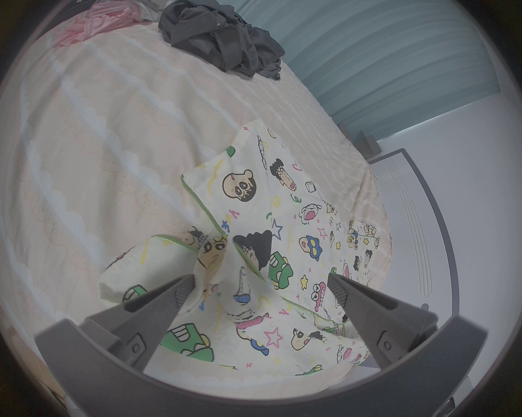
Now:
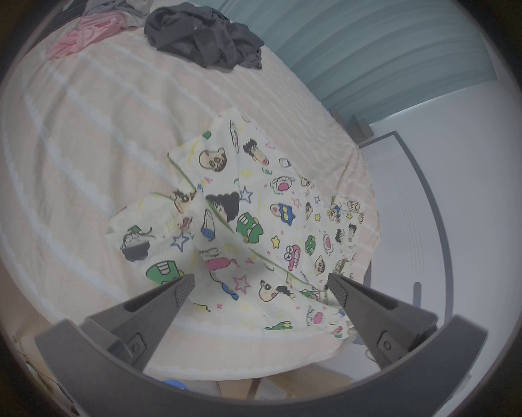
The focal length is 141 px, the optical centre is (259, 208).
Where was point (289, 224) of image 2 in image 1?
[317, 259]
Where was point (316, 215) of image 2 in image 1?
[337, 243]
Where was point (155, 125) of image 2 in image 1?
[165, 134]
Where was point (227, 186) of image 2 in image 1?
[258, 222]
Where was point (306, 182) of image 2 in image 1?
[331, 209]
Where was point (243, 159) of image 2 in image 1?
[271, 184]
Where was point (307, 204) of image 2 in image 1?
[331, 232]
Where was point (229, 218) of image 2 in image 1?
[261, 265]
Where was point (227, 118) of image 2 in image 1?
[254, 133]
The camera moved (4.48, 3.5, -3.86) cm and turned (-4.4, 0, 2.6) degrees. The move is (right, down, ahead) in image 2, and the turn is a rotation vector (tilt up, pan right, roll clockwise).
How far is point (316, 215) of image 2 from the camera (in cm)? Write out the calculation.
Match in image 1: (337, 243)
Lens distortion: too large to triangulate
Estimated depth ≈ 36.0 cm
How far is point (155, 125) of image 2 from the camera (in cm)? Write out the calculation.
Match in image 1: (165, 134)
Lens distortion: too large to triangulate
Estimated depth ≈ 15.5 cm
